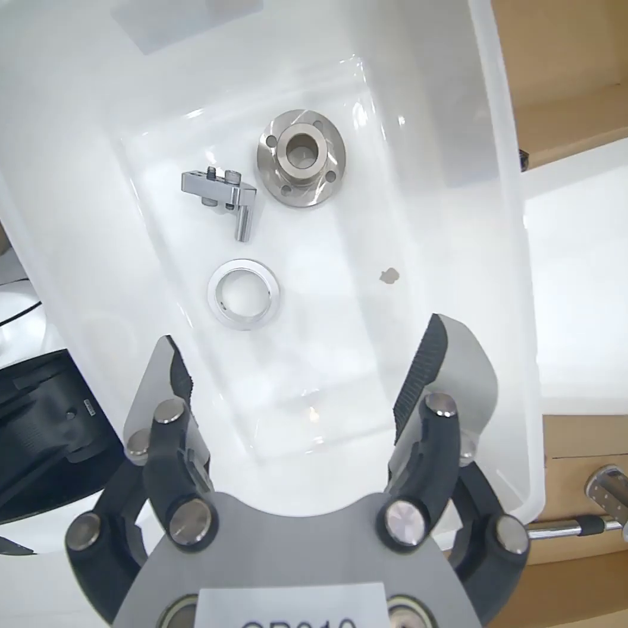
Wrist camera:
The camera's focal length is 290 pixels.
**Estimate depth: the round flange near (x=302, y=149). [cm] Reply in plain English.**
I'd estimate 17.7 centimeters.

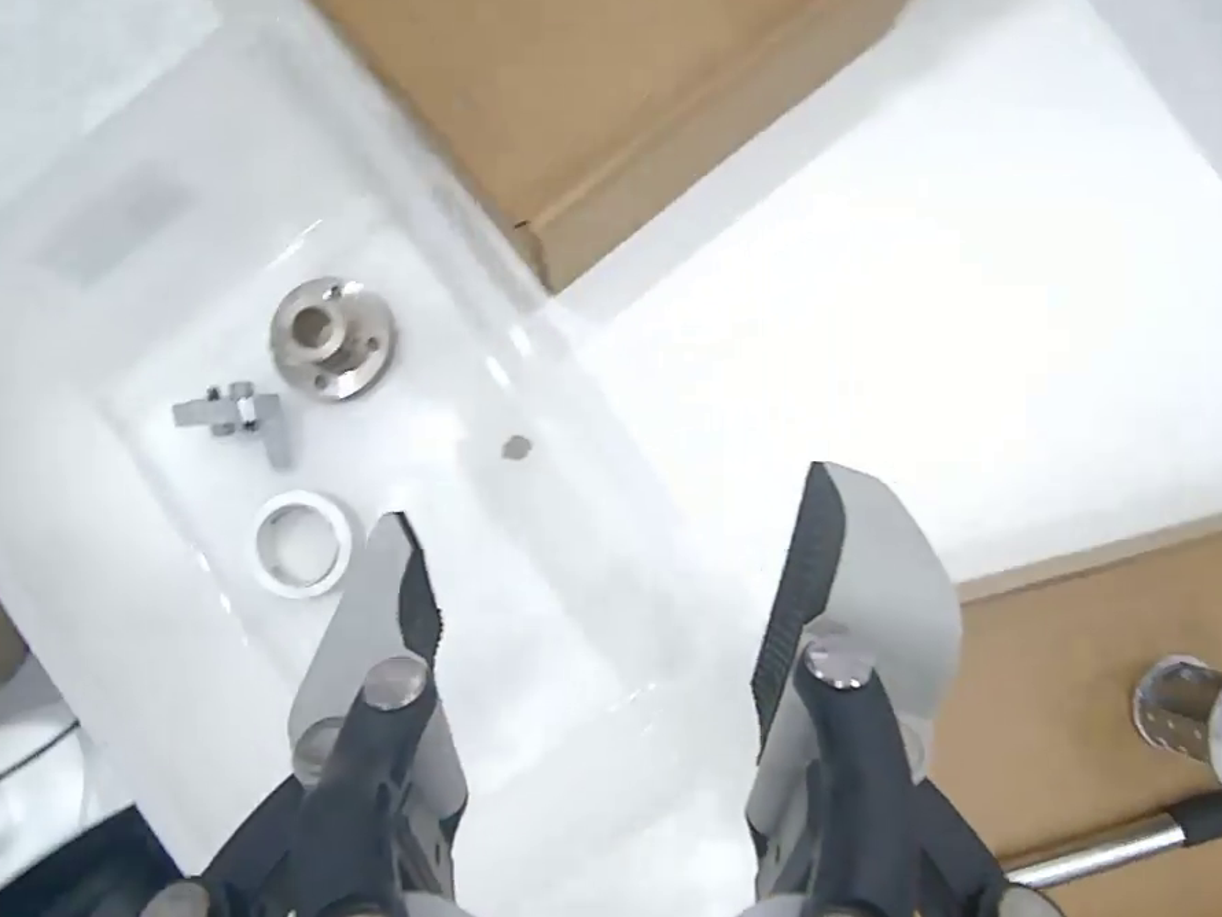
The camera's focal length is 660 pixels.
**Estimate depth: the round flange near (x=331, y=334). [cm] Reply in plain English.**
I'd estimate 29.4 centimeters.

